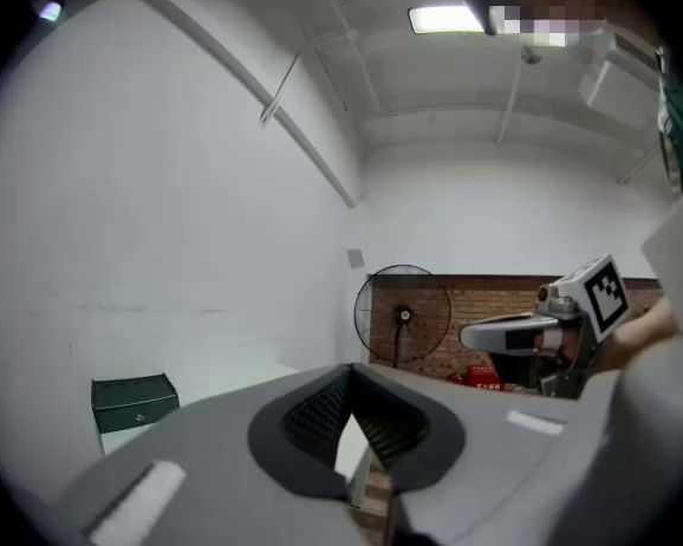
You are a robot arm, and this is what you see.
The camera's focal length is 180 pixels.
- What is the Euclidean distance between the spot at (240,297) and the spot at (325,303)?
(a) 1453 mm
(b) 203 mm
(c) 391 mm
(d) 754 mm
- d
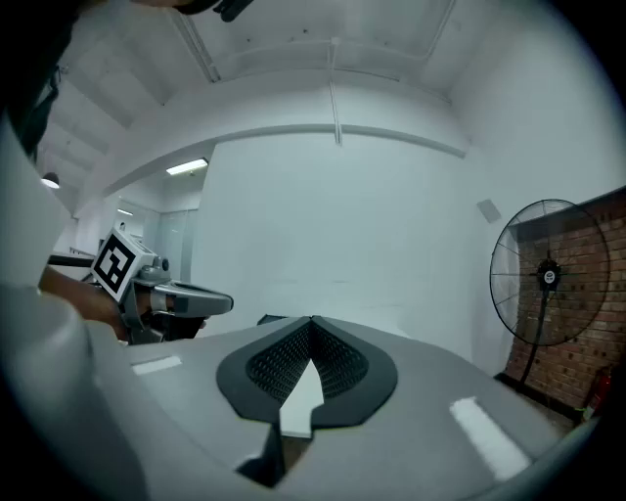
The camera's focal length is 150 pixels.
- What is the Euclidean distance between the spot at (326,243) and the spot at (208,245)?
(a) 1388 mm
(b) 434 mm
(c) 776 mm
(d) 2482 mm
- c
